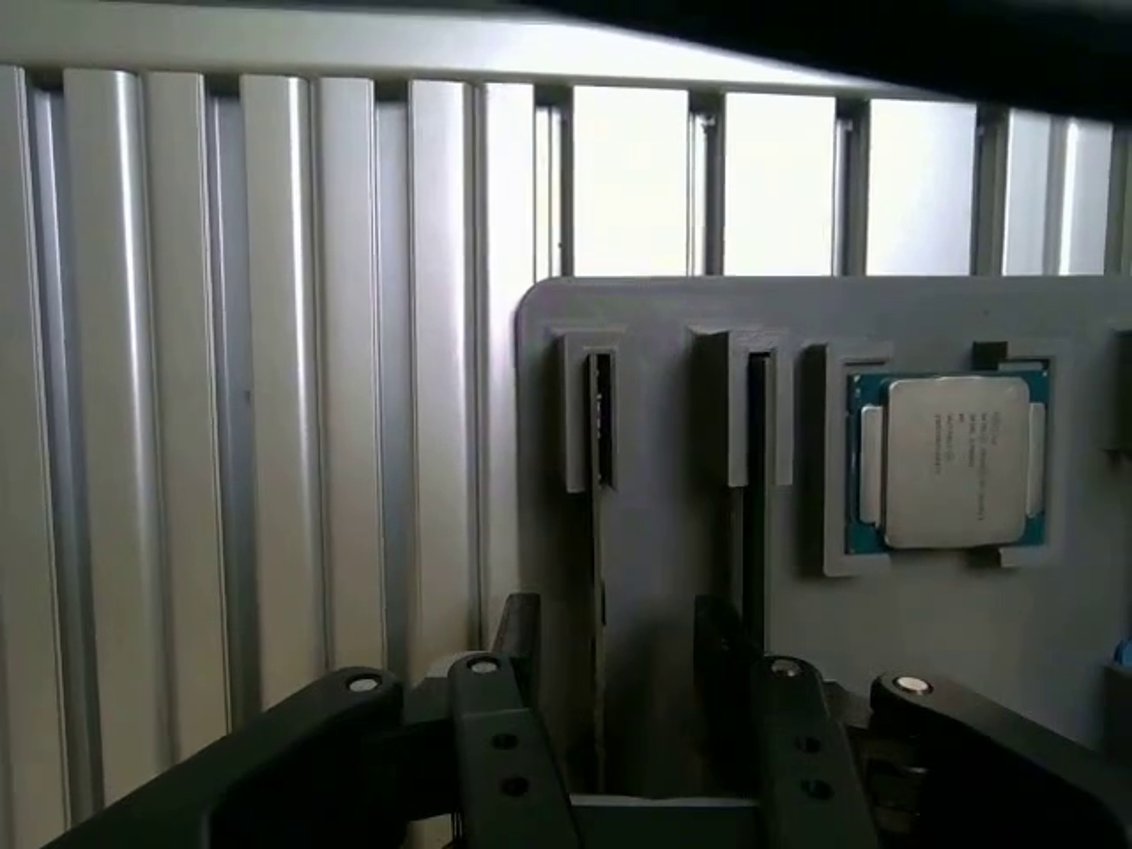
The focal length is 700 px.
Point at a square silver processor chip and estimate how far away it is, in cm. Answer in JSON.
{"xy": [957, 432], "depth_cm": 16.9}
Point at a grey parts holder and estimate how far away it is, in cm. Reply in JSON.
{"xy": [720, 405], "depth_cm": 16.1}
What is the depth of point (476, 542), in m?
0.184
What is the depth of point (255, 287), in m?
0.175
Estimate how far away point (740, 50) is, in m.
0.181
